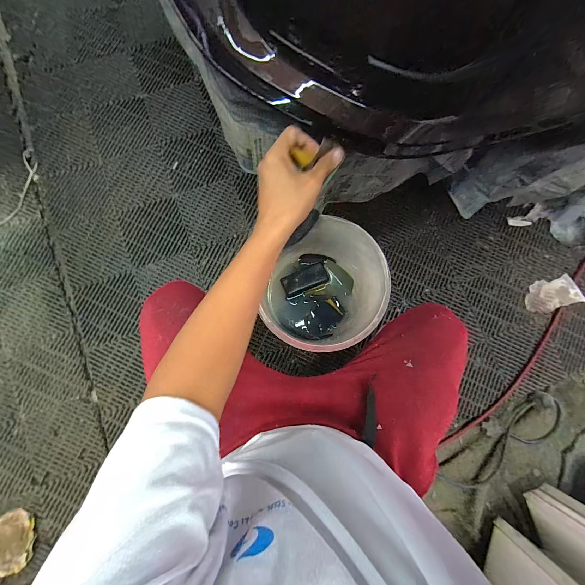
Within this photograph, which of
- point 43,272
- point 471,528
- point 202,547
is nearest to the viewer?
point 202,547

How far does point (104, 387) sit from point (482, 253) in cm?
130.3

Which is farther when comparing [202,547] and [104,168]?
[104,168]

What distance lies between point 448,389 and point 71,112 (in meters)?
1.395

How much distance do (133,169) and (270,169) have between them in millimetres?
811

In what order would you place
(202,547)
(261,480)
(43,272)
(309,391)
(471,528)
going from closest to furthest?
(202,547) < (261,480) < (309,391) < (471,528) < (43,272)

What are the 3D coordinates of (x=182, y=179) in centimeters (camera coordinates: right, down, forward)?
(-37.9, -39.0, 91.0)

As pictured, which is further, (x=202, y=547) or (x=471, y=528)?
(x=471, y=528)

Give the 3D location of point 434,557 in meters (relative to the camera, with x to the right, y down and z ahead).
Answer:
(0.111, 0.206, 0.206)

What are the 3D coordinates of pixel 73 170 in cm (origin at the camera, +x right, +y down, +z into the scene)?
(-74.2, -41.4, 89.5)

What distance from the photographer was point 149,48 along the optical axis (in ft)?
3.224

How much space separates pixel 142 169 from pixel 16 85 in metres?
0.557

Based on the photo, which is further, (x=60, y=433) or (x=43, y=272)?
(x=43, y=272)

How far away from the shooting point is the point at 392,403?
1.568 ft

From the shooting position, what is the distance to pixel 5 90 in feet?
3.038

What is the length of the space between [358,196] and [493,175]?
0.301 metres

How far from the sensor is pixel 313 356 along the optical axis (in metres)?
0.849

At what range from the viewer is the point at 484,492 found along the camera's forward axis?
778 mm

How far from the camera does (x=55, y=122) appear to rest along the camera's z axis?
0.914m

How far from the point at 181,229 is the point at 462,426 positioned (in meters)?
1.104

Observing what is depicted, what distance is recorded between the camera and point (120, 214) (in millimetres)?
880

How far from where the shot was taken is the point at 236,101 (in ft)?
1.673

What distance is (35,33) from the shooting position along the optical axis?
972 millimetres
